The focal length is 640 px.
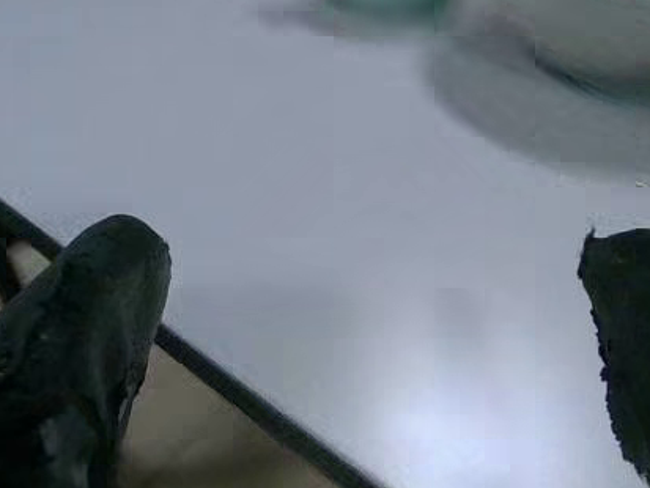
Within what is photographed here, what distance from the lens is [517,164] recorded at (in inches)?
10.57

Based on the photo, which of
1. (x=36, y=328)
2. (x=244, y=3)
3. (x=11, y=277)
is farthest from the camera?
(x=11, y=277)

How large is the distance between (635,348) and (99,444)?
6.6cm

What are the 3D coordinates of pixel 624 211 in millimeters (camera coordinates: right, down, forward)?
(116, -13, 245)

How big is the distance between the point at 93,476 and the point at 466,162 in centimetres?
22.5

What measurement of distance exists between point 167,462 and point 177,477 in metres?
0.025

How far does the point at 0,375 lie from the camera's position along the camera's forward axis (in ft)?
0.201

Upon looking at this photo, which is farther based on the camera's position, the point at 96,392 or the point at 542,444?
the point at 542,444

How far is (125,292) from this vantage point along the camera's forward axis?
83 mm

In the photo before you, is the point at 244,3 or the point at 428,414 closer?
the point at 428,414

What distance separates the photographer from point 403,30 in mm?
349

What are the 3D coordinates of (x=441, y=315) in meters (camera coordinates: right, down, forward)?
(0.038, 0.023, 0.210)

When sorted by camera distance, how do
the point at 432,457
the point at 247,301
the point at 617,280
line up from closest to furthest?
the point at 617,280
the point at 432,457
the point at 247,301

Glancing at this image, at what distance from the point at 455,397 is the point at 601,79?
19.7 centimetres

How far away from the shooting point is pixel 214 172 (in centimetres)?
27.1

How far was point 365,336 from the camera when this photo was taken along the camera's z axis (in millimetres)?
206

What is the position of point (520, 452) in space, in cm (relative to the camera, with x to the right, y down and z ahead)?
(5.2, 5.6, 17.4)

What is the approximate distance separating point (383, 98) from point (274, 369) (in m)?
0.163

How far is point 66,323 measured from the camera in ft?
0.230

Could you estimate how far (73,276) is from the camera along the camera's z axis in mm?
78

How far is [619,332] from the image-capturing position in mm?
87

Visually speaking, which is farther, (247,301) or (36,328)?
(247,301)
